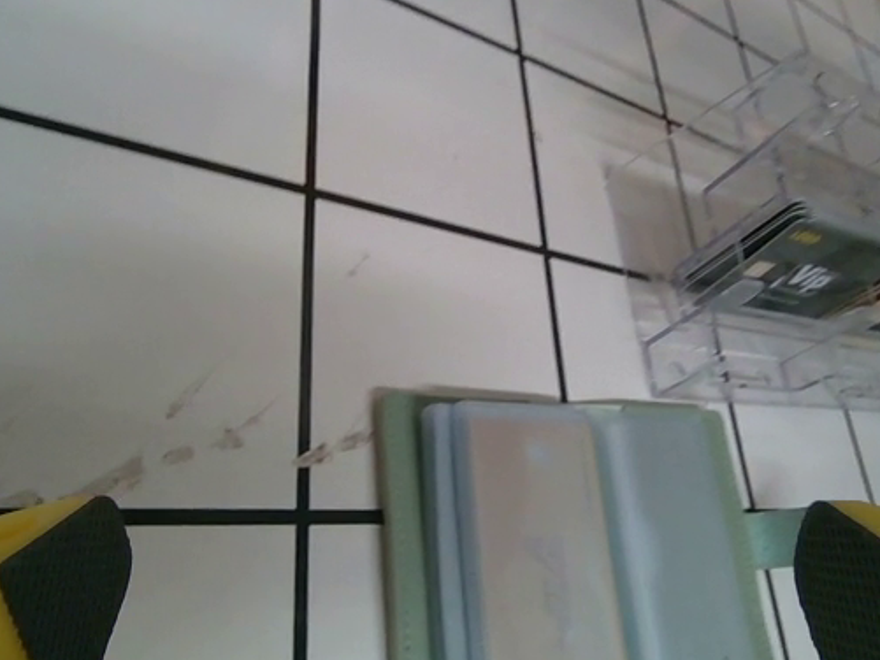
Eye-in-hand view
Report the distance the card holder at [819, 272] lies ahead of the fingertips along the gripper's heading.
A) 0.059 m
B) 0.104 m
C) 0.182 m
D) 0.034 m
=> C
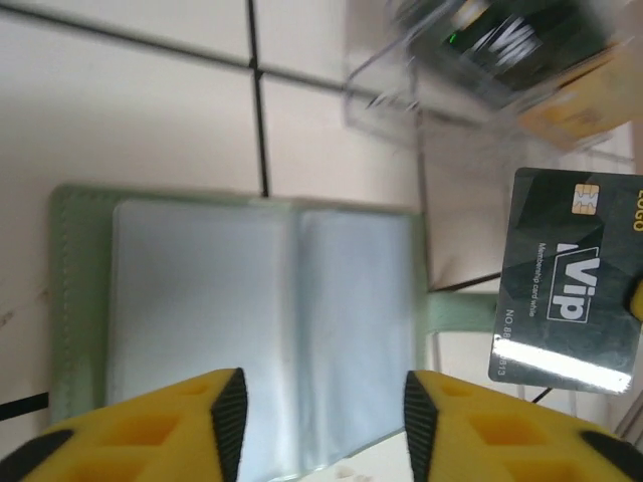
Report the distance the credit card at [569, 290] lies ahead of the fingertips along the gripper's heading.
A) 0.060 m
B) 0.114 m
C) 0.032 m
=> A
